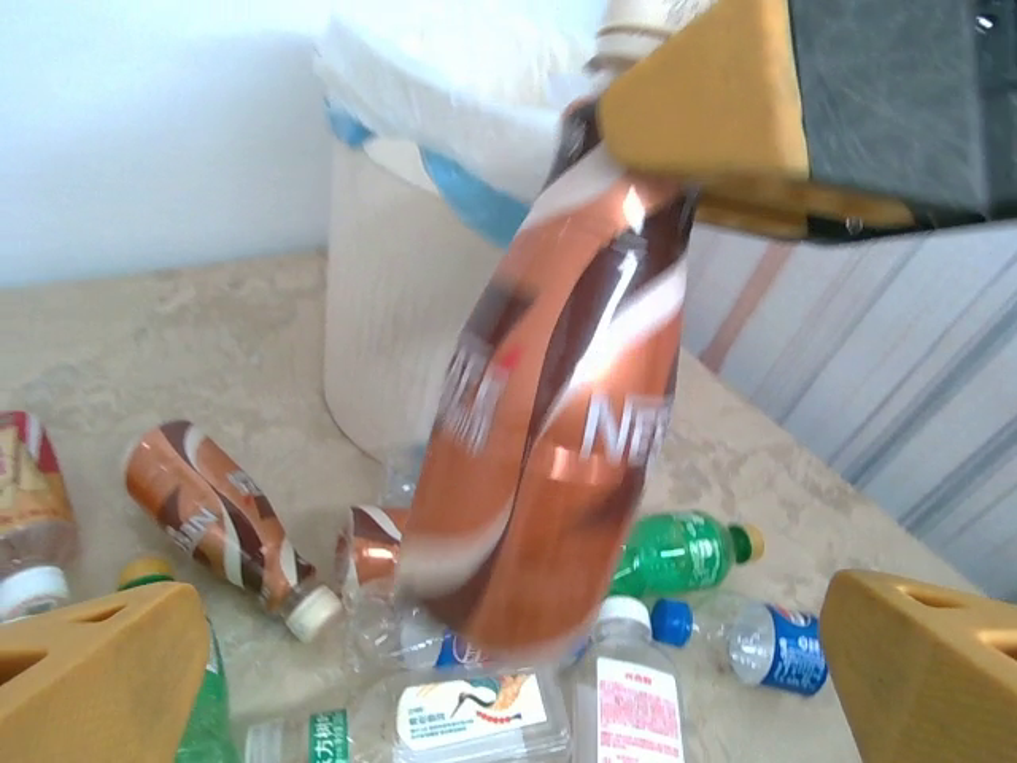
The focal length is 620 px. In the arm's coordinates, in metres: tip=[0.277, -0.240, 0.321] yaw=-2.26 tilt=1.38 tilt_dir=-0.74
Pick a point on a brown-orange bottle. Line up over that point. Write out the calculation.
Brown-orange bottle: pixel (552, 420)
Going straight down, the gripper lands: below the image
Gap right in the image ≈ 0.011 m
Gap up in the image ≈ 0.048 m
Image right, in the arm's axes = (cos(yaw), sin(yaw)) = (cos(-2.26), sin(-2.26)) = (-0.636, -0.772)
Image up, in the arm's axes = (-sin(yaw), cos(yaw)) = (0.772, -0.636)
Move = gap right × image right + gap up × image up = 0.011 × (-0.636, -0.772) + 0.048 × (0.772, -0.636) = (0.030, -0.039) m
New position = tip + move = (0.277, -0.240) + (0.030, -0.039) = (0.307, -0.279) m
Length of the move = √(0.030² + (-0.039)²) = 0.049 m
Lined up to begin with (within 0.02 m)? 0.049 ≥ 0.02, so no
